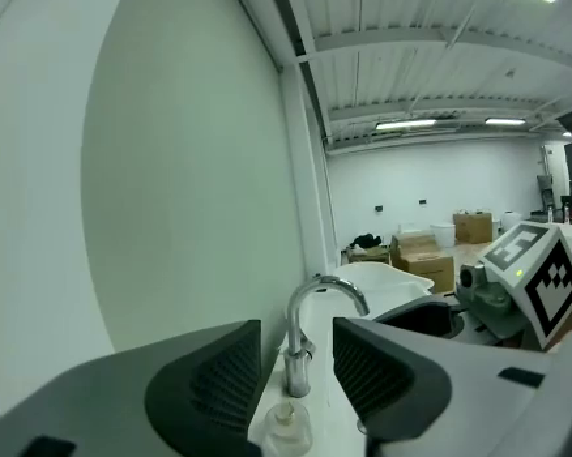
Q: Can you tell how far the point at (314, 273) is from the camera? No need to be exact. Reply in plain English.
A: The camera depth at the point at (314, 273) is 168 centimeters.
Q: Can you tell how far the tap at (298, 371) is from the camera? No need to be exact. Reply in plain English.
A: The camera depth at the tap at (298, 371) is 33 centimeters.
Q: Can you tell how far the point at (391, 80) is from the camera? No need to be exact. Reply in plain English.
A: The camera depth at the point at (391, 80) is 220 centimeters.
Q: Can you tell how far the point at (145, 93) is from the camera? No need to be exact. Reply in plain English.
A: The camera depth at the point at (145, 93) is 31 centimeters.
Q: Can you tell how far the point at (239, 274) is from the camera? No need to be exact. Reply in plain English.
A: The camera depth at the point at (239, 274) is 62 centimeters.
